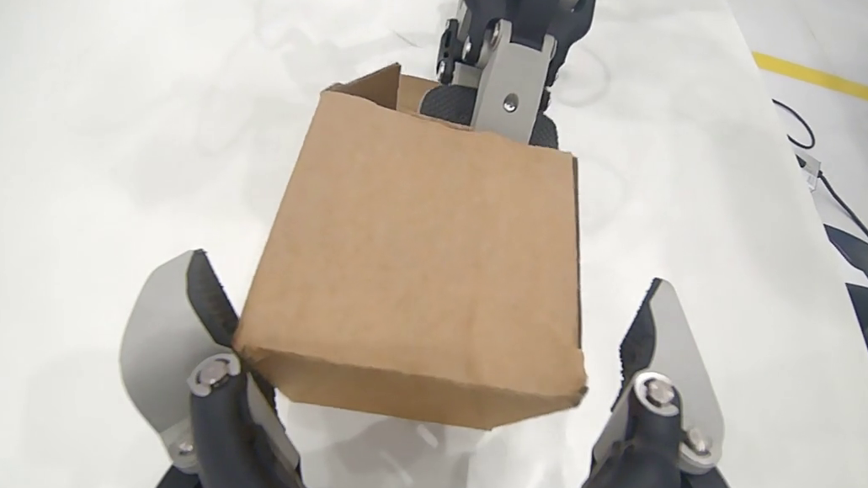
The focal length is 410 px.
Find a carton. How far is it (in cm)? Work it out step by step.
Pixel: (434, 232)
Opposite edges: (273, 227), (578, 274)
Apparent span = sqrt((578 - 273)^2 + (274 - 227)^2) = 309 px
Real span: about 7.9 cm
Distance = focal length * real span / apparent span = 410 * 7.9 / 309 = 10.5 cm
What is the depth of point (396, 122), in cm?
11.8
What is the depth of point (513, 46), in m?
0.132
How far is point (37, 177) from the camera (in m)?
0.171
